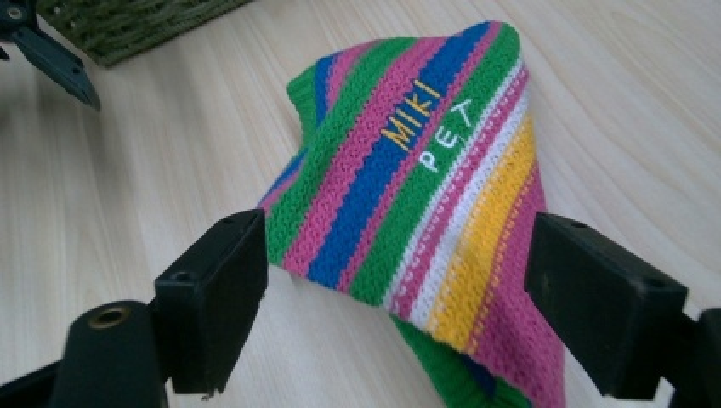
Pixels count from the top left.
- Let me know the depth of pixel [449, 186]. Reply in plain English.
- About 15.4 cm.
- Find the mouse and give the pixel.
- This photo doesn't show any mouse.
